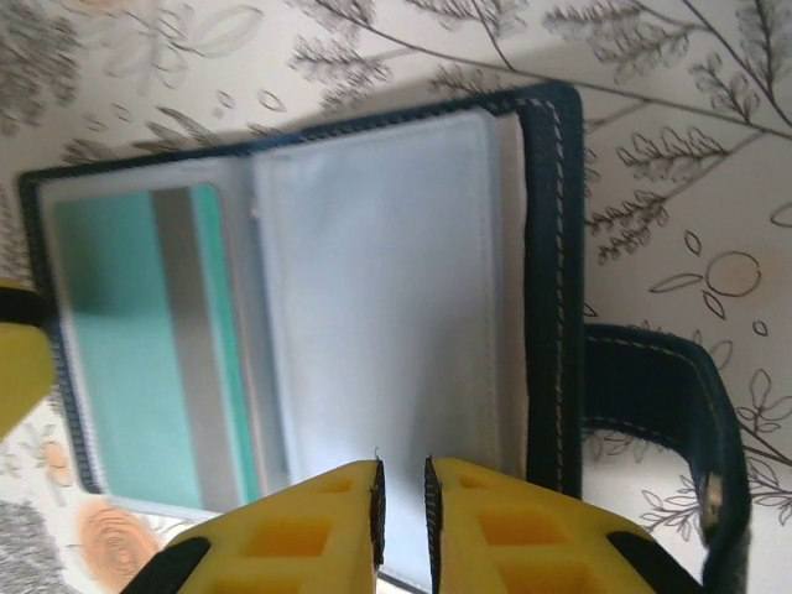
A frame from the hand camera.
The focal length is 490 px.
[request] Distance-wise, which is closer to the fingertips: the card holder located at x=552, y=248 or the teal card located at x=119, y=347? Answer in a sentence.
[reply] It's the card holder.
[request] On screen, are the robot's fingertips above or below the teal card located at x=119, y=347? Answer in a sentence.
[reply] The robot's fingertips appear below the teal card located at x=119, y=347 in the image.
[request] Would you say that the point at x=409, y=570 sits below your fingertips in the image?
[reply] Yes.
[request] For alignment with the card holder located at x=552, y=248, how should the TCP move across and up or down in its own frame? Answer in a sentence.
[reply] Shift 0.025 m right and 0.044 m up.
